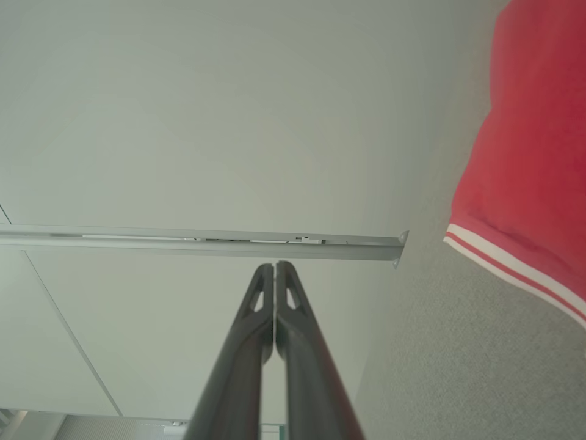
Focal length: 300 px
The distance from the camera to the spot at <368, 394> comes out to 52 cm.
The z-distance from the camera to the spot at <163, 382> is 109 cm.
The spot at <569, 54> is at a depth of 14 cm.
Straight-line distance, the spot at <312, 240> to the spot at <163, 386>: 89 cm.
